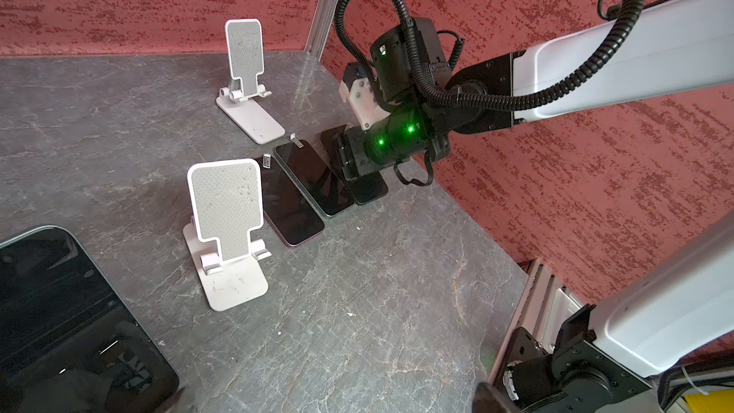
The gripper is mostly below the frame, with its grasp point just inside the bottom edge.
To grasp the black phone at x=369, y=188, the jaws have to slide right.
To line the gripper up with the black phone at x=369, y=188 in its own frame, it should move 6.1 centimetres right and 5.7 centimetres down.
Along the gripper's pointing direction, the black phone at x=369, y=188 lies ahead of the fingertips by 41.3 centimetres.
